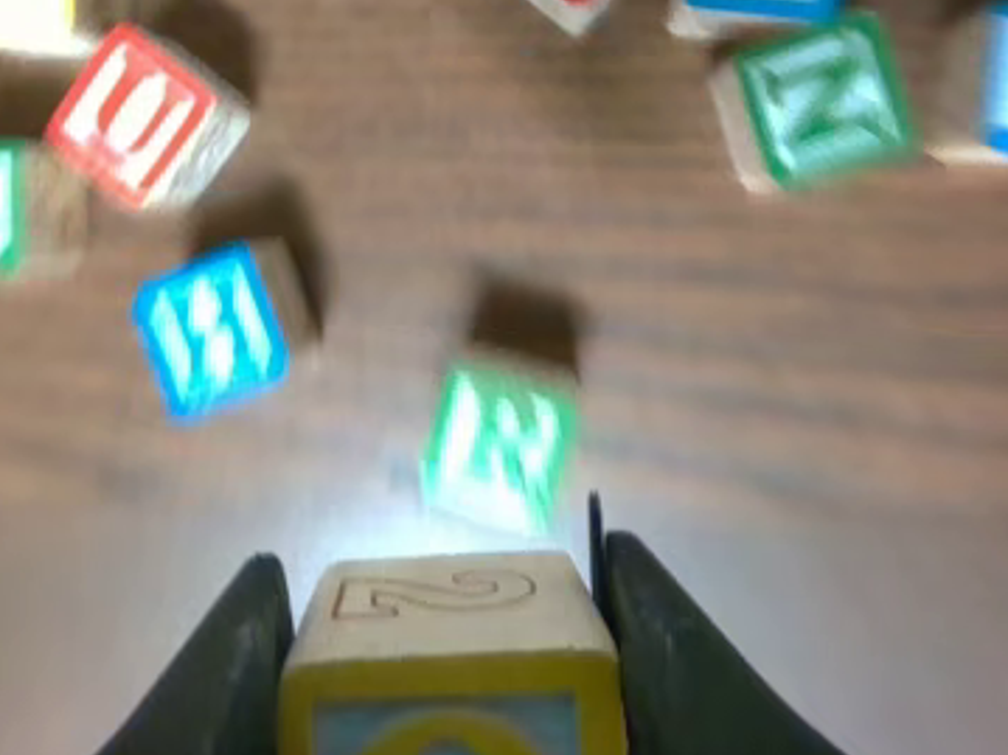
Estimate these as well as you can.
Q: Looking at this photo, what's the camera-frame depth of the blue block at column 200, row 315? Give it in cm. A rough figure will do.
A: 21 cm.
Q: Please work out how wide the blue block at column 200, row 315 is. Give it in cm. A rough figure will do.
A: 3 cm.
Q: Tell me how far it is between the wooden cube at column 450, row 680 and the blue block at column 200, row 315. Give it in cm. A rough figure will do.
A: 15 cm.
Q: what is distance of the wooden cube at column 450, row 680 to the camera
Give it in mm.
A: 76 mm.
